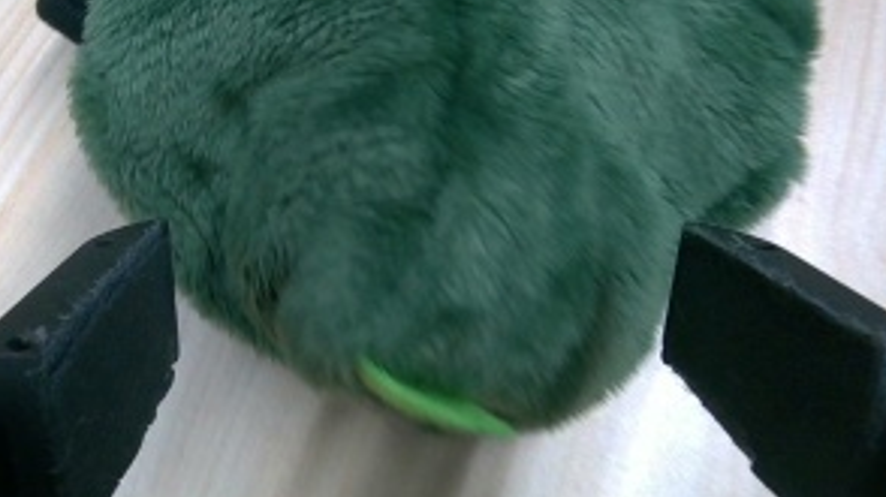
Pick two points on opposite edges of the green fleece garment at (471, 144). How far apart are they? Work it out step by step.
Physical size ≈ 14.3 cm
Edge pixels: (85, 144), (800, 144)
Apparent size = 800 - 85 = 715 px
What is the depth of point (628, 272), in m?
0.111
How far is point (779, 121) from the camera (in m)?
0.125
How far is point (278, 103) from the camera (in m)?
0.120
